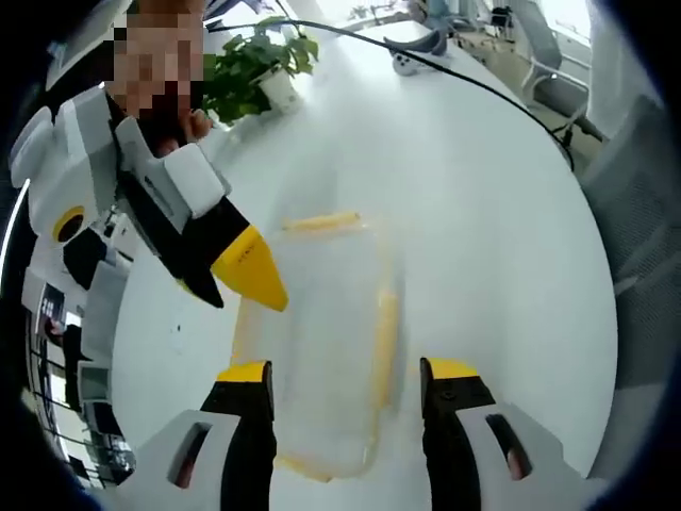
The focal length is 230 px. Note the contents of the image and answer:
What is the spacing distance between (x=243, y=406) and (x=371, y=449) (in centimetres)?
14.5

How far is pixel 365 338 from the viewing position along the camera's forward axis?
188 mm

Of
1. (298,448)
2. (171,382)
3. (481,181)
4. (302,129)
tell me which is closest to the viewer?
(298,448)

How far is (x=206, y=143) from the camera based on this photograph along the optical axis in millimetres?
720

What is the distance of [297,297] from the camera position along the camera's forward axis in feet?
0.76

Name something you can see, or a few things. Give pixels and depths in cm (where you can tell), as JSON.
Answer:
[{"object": "white table", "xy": [479, 192], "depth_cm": 20.3}, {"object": "clear food container", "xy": [325, 342]}]

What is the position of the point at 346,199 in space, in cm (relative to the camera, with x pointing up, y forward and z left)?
(6.8, 26.5, 0.0)

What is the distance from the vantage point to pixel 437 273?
0.617ft

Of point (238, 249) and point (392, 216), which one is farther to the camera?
point (392, 216)

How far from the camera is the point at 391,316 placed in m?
0.19

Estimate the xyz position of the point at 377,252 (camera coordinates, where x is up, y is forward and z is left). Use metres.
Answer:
(0.004, 0.220, -0.030)

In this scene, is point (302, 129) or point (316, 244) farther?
point (302, 129)

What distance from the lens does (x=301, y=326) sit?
0.709 feet

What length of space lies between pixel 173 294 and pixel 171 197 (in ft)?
1.27

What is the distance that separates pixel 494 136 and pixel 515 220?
13.8 centimetres

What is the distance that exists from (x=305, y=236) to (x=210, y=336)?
0.641 ft

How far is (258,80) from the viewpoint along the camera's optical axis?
378 millimetres

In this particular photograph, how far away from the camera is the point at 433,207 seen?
21.7 cm
